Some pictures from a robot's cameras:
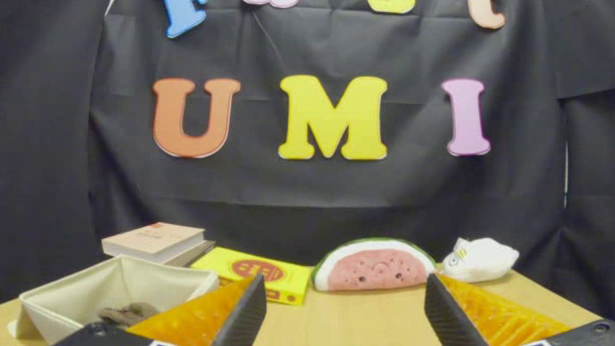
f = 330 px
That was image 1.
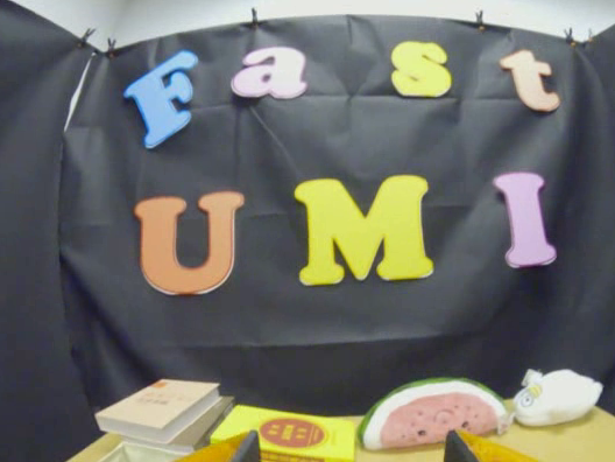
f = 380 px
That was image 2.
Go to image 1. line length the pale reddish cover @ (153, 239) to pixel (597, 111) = 143.5 cm
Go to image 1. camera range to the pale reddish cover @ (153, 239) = 77.6 cm
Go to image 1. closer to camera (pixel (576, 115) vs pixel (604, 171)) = pixel (604, 171)
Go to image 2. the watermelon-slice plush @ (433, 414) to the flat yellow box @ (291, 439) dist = 27.5 cm
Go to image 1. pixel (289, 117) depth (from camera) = 109.6 cm
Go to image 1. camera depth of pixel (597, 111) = 74.7 cm
